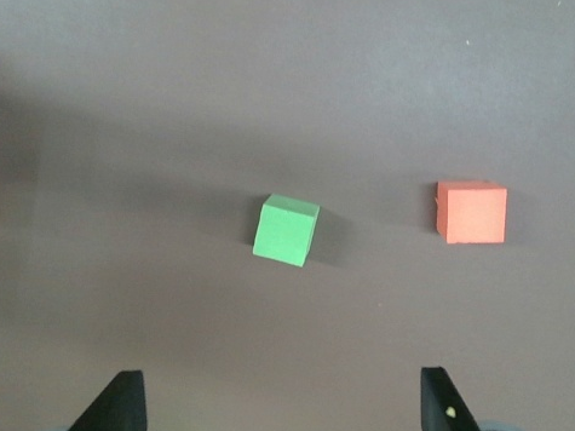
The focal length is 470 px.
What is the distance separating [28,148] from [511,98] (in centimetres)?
58.7

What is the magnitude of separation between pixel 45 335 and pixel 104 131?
30.2 cm

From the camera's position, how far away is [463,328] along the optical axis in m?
0.579

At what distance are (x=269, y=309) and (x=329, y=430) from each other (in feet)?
0.629

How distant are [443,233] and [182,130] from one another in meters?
0.329

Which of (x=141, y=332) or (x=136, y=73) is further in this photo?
(x=141, y=332)

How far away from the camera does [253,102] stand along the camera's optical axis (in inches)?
21.66

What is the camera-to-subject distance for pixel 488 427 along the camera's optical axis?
0.606 metres

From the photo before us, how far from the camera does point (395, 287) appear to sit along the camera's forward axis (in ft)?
1.901

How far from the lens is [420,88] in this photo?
51.9 centimetres

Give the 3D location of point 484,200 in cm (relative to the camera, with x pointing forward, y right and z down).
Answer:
(48.0, 20.7, -1.6)

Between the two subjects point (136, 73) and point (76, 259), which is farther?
point (76, 259)

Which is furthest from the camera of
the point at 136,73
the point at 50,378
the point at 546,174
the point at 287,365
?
the point at 50,378

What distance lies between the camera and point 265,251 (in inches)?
20.94

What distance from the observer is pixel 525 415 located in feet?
1.949

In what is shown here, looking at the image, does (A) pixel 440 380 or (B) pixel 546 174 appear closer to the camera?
(A) pixel 440 380

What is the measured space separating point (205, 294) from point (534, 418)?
0.458 metres

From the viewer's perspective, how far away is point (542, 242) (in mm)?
539

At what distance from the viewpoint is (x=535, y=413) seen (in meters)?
0.592

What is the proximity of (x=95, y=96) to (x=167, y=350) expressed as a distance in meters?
0.341

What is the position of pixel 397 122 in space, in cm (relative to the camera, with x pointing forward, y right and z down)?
(53.2, 12.7, -10.7)

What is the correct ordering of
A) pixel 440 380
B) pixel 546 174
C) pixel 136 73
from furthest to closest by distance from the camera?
1. pixel 136 73
2. pixel 546 174
3. pixel 440 380

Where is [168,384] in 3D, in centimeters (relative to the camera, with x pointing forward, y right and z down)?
(65.7, -16.2, 23.2)
